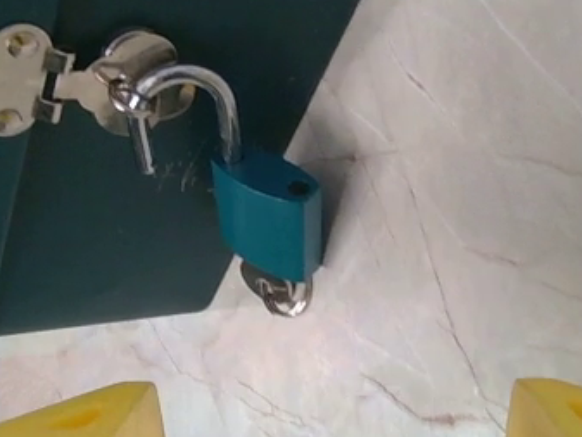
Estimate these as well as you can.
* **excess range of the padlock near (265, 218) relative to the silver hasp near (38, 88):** 2 centimetres
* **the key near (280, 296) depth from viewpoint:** 16 centimetres
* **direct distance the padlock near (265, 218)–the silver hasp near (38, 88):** 5 centimetres
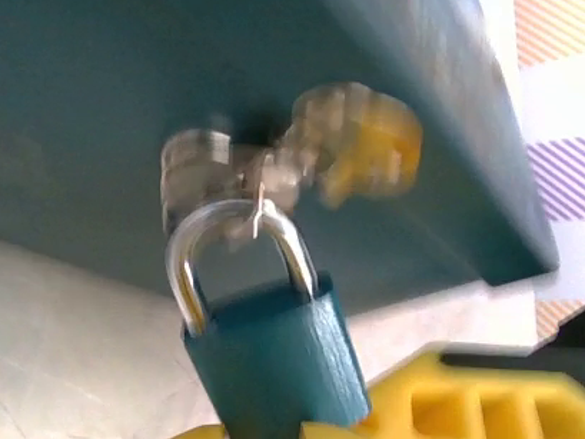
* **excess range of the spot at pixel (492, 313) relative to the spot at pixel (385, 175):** 37 centimetres
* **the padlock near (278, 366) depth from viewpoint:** 8 centimetres
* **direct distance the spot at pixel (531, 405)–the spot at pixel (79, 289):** 11 centimetres
